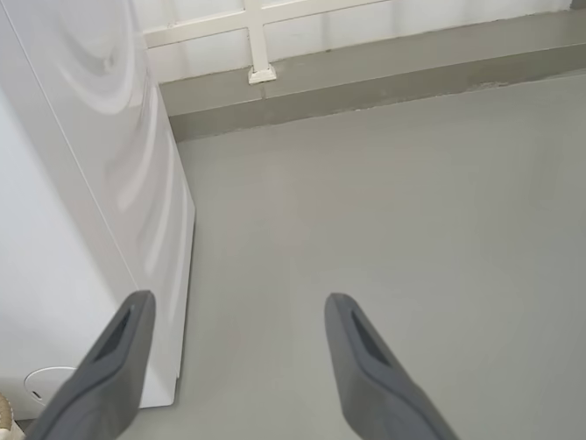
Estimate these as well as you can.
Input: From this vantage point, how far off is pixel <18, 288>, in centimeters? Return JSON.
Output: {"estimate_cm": 34.9}
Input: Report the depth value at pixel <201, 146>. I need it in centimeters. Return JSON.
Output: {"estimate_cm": 104.9}
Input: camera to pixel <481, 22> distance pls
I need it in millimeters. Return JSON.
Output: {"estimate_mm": 1237}
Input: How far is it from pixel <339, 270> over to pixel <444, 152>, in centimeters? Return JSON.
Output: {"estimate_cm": 37.8}
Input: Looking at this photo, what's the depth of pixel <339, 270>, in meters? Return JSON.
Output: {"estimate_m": 0.671}
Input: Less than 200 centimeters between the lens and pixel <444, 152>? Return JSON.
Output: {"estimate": true}
